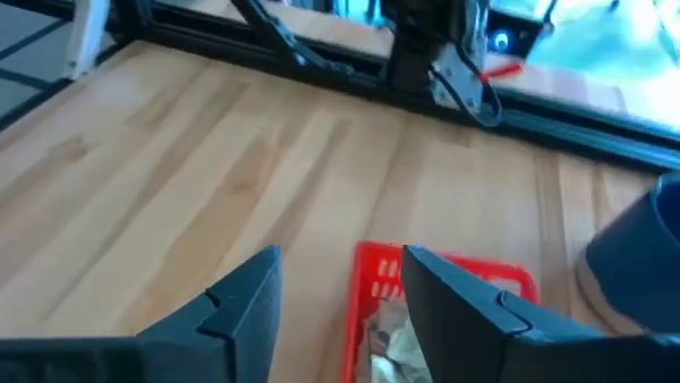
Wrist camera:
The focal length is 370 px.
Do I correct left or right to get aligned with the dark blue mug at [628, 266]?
Going by the photo, right.
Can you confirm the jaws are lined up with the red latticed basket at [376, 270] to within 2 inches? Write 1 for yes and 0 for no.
0
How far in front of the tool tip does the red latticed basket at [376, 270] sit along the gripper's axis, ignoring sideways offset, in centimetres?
About 12.0 centimetres.
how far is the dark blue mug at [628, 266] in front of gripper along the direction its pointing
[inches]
That'd be 4.7 inches.
